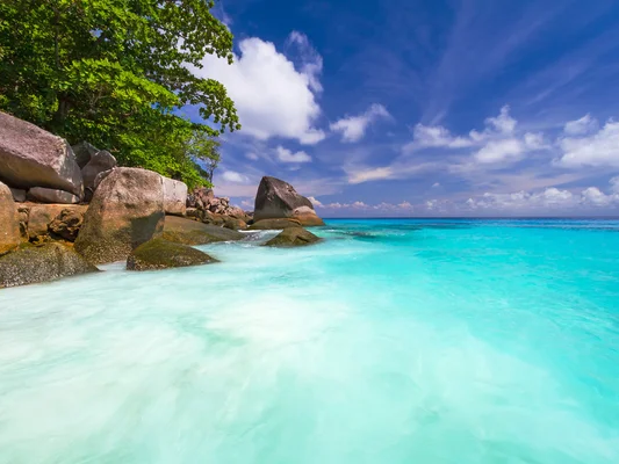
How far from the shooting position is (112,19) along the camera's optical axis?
25.7ft

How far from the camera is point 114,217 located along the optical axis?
6.71 m

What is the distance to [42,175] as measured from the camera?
23.3 ft

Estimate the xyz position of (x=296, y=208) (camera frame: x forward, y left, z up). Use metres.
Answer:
(26.95, 1.19, 2.28)

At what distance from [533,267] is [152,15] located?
1398 cm

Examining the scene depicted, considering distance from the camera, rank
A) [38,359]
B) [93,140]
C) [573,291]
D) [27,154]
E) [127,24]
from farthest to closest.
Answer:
[93,140] → [127,24] → [27,154] → [573,291] → [38,359]

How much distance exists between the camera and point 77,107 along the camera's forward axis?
9.63 meters

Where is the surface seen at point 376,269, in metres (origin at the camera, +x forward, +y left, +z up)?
(7.41, -1.82, -1.02)

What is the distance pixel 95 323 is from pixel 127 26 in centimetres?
901

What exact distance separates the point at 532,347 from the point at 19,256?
7.61 meters

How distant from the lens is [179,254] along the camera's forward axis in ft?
22.0

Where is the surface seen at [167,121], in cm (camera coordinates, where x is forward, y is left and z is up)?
(1015, 508, 398)

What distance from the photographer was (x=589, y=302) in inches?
180

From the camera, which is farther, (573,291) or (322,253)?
(322,253)

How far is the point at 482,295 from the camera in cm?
502

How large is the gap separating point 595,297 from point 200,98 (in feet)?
41.7

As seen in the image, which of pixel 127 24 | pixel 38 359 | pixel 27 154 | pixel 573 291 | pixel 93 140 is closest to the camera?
pixel 38 359

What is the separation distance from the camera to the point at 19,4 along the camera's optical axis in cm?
733

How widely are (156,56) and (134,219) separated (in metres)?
7.41

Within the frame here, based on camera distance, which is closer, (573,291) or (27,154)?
(573,291)

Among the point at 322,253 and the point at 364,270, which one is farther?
the point at 322,253

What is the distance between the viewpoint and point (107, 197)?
21.9ft

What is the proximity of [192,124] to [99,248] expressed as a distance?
6014mm
